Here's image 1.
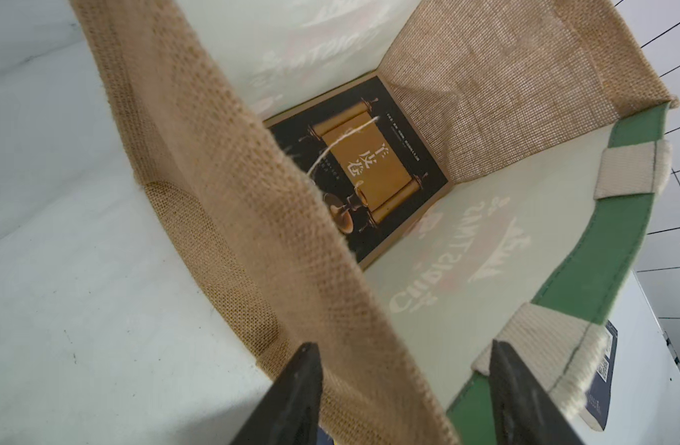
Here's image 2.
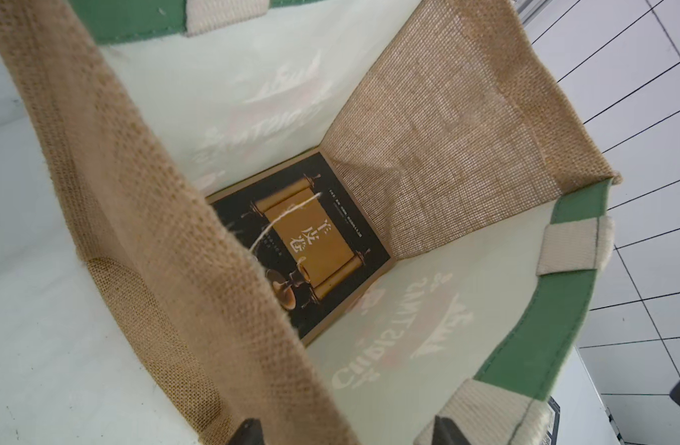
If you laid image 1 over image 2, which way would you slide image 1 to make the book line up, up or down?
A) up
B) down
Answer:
B
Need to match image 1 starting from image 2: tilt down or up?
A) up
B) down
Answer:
B
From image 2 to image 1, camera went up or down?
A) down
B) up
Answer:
A
